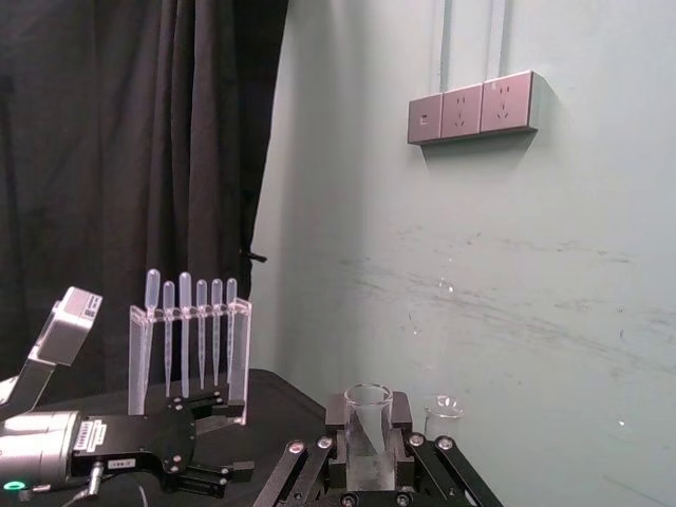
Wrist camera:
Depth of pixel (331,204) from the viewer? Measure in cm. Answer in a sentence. Its depth is about 117.2 cm.
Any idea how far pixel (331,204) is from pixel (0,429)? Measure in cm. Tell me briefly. Looks like 92.4 cm.
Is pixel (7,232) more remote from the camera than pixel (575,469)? yes
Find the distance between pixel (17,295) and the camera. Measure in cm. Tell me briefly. About 101.9 cm.
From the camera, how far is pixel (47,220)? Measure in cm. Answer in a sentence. I'd say 102.6 cm.
